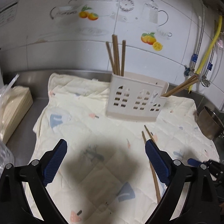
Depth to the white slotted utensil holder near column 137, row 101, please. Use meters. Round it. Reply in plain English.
Maybe 0.31m.
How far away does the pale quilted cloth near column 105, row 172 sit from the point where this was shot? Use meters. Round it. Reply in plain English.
Its depth is about 0.20m.
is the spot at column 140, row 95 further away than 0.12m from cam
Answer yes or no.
yes
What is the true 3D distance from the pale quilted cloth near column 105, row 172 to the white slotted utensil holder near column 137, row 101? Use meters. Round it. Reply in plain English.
0.21m or so.
